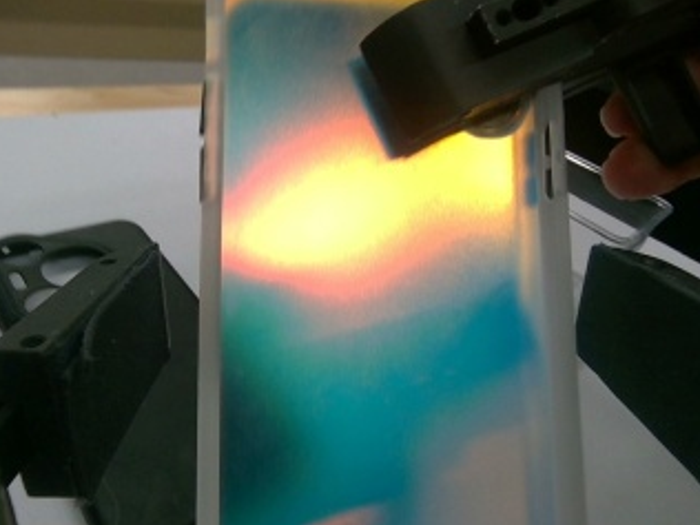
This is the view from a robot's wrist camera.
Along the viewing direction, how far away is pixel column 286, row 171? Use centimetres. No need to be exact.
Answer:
approx. 8 cm
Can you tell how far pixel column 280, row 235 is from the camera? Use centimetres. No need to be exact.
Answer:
approx. 8 cm
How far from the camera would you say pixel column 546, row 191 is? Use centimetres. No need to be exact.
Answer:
approx. 9 cm
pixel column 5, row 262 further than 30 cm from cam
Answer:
no
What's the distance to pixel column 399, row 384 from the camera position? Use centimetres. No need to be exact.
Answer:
approx. 9 cm
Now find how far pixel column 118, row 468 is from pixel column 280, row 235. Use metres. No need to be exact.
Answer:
approx. 0.12 m
